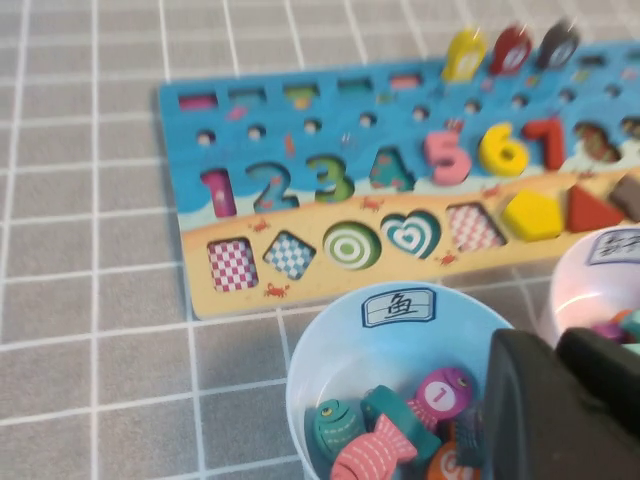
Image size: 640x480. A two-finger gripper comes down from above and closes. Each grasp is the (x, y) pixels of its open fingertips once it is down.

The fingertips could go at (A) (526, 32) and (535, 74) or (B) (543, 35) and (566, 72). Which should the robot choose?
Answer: B

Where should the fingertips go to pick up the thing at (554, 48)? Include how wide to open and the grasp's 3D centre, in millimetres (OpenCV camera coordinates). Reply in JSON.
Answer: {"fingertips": [[546, 28], [562, 81]], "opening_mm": 59, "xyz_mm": [174, -144, 458]}

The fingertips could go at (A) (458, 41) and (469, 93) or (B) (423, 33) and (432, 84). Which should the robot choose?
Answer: A

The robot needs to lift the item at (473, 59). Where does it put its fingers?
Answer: [[429, 40], [495, 92]]

